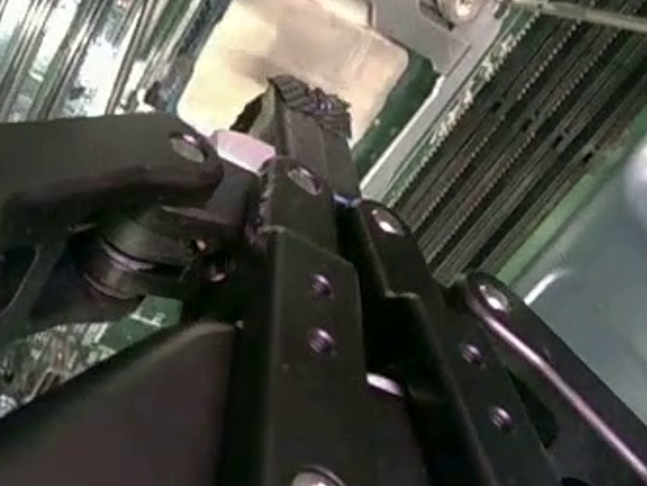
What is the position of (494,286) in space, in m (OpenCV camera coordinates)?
(0.027, 0.007, 0.127)

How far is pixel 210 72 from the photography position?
0.556 feet

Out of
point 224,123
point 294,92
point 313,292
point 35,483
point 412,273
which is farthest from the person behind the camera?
point 224,123

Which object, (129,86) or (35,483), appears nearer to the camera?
(35,483)

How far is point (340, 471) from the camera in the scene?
70mm

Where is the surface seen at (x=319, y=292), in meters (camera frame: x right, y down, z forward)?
(-0.001, 0.006, 0.094)

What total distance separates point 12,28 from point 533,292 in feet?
0.502

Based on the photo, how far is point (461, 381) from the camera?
0.091 m

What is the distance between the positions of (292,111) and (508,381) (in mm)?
72

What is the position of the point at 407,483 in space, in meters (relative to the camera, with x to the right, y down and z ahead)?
(0.008, 0.025, 0.083)

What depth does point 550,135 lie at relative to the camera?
7.86 inches

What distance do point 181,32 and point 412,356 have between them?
10.0 centimetres

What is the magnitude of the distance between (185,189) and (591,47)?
122mm

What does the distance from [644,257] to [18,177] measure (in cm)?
15.9

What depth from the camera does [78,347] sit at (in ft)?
0.724

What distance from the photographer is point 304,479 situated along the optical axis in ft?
0.217

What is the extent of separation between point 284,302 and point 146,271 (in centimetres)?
2.9

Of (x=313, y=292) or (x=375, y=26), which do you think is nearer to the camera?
(x=313, y=292)

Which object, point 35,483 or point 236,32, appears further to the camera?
point 236,32

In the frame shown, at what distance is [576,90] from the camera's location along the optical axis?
0.635 feet

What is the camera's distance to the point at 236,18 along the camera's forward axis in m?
0.163

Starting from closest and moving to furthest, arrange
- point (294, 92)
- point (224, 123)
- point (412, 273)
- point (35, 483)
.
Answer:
1. point (35, 483)
2. point (412, 273)
3. point (294, 92)
4. point (224, 123)

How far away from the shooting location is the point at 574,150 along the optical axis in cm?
20.4
